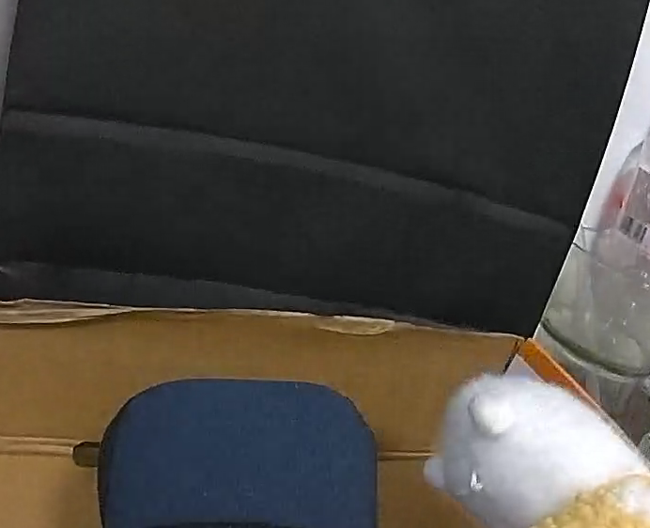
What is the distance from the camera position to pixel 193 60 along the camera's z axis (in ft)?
0.859

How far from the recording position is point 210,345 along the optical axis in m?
0.263

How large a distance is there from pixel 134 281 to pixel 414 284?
0.123 metres

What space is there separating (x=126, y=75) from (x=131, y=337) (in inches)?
3.98

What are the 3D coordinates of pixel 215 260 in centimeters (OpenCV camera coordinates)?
(-4.6, -0.2, 29.3)

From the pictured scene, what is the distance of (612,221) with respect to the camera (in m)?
0.450

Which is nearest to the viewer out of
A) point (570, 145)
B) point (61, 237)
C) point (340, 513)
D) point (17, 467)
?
point (340, 513)

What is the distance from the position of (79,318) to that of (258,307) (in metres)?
0.088

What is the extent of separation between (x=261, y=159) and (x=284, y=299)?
2.48 inches

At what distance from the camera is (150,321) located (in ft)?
0.821

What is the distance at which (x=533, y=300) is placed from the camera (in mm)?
325

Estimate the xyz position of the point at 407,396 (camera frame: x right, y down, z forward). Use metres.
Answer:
(0.037, 0.058, 0.305)

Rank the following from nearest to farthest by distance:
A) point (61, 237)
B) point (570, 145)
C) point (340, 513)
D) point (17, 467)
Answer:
point (340, 513)
point (17, 467)
point (61, 237)
point (570, 145)

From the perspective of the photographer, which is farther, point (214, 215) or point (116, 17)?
point (214, 215)

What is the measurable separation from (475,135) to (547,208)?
0.158ft

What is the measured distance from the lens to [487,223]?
1.014ft

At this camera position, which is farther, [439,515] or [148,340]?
[439,515]

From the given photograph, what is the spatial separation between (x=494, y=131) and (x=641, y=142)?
0.685 feet

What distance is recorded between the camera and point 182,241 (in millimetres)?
286

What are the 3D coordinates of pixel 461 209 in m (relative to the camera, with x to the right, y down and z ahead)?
(0.060, -0.025, 0.306)

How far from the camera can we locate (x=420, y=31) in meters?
0.277

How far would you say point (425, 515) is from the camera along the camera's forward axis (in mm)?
287

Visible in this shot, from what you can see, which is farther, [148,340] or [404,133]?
[404,133]
